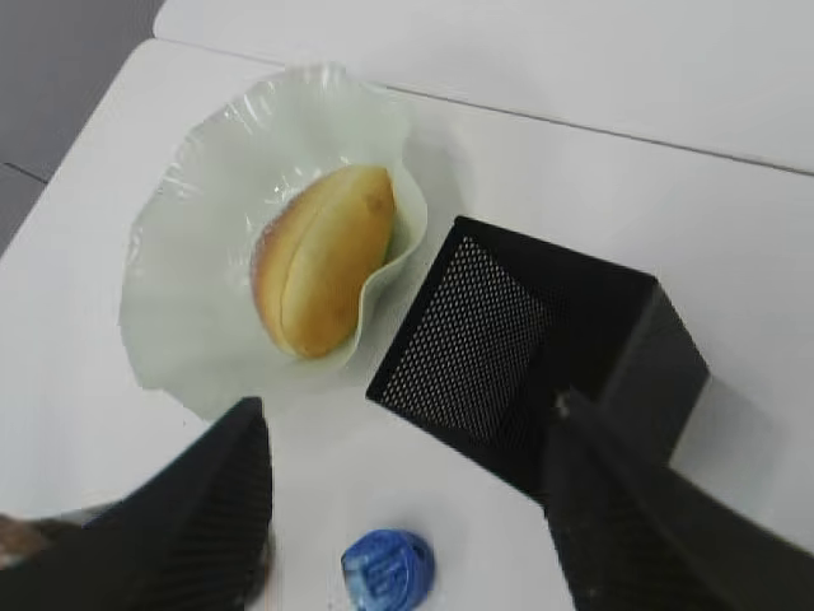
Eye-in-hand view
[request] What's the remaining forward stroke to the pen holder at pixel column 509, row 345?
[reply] ~128 millimeters.
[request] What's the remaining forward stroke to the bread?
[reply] ~182 millimeters.
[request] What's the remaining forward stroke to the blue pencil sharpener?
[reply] ~101 millimeters.
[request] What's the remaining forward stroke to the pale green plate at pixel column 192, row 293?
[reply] ~273 millimeters.
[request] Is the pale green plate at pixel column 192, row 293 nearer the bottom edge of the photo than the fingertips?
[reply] No.
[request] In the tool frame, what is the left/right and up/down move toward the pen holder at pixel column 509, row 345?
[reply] 47 millimeters to the right; 60 millimeters down.
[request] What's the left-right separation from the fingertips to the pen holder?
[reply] 47 millimeters to the right.
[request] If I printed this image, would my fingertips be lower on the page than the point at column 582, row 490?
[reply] No.
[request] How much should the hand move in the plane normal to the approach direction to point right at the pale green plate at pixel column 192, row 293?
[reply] 133 millimeters to the left; 102 millimeters down.
